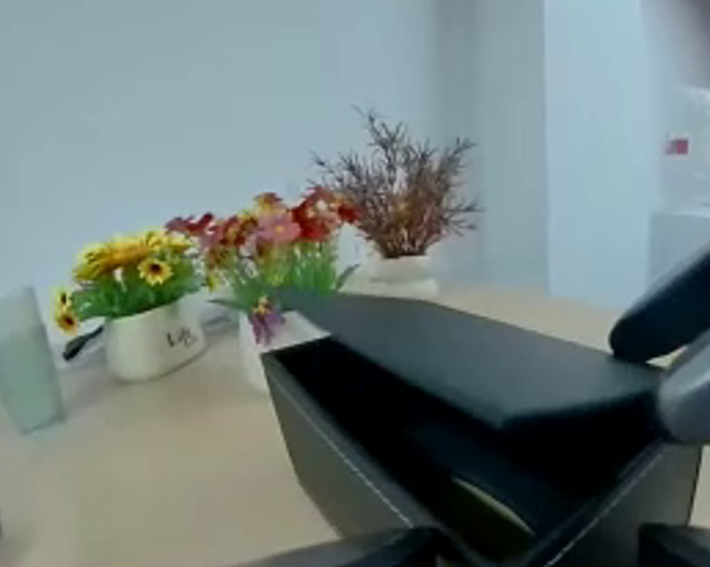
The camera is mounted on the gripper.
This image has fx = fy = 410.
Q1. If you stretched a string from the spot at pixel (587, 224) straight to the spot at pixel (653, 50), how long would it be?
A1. 126.4 cm

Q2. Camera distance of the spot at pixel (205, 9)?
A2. 82.9 cm

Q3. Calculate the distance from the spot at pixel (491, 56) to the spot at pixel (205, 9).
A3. 70.3 cm

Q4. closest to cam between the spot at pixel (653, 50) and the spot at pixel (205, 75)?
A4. the spot at pixel (205, 75)

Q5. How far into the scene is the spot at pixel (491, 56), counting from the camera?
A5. 104.8 cm

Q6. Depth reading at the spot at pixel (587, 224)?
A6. 102.2 cm

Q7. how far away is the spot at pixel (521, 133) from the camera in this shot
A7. 100.5 cm

